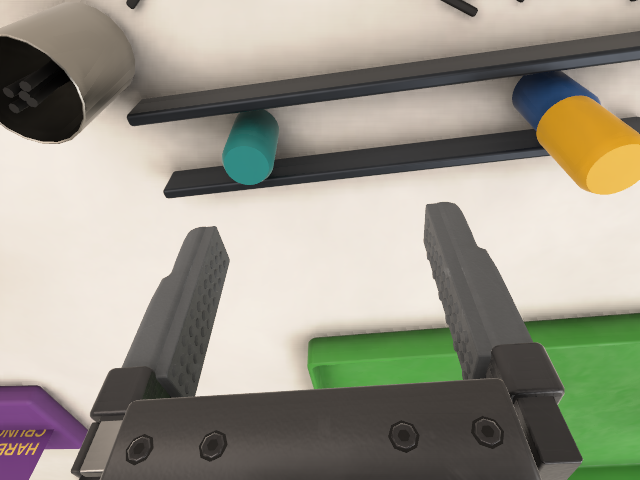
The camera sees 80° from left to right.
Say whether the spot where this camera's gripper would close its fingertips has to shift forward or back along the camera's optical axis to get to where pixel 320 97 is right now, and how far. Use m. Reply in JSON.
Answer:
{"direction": "forward", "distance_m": 0.151}

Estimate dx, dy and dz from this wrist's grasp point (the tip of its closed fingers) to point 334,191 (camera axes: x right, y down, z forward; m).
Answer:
(0.014, -0.046, 0.249)

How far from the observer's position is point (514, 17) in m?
0.277

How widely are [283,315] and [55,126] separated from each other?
33.8 centimetres

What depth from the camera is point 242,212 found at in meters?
0.397

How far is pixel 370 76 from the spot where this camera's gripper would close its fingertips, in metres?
0.199

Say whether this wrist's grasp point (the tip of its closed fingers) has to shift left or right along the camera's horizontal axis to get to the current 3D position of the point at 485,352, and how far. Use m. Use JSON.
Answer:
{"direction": "right", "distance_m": 0.035}

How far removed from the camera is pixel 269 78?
1.005ft

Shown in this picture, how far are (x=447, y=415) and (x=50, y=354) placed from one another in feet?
2.267

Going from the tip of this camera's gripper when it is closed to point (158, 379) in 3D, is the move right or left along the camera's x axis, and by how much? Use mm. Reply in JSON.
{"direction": "left", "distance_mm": 38}

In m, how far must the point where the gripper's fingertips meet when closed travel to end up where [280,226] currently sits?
0.283

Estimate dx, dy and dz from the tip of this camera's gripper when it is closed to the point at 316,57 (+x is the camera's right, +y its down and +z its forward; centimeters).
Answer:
(-0.3, -14.0, 16.5)

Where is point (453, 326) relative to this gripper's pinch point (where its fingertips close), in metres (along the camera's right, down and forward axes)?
(0.034, 0.025, -0.031)

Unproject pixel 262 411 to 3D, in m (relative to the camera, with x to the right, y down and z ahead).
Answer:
(-0.010, 0.030, 0.067)

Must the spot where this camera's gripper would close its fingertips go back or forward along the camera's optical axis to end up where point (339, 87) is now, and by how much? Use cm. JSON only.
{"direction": "forward", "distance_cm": 14.7}

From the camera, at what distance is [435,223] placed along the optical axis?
0.114m

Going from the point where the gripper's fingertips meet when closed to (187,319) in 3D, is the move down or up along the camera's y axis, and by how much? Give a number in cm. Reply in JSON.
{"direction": "down", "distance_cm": 2.3}

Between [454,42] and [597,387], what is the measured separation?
25.10 inches

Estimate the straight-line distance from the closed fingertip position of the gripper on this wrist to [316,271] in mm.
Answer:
329

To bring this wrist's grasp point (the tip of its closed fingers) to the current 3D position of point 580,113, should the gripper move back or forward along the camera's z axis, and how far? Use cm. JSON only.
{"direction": "forward", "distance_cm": 10.8}
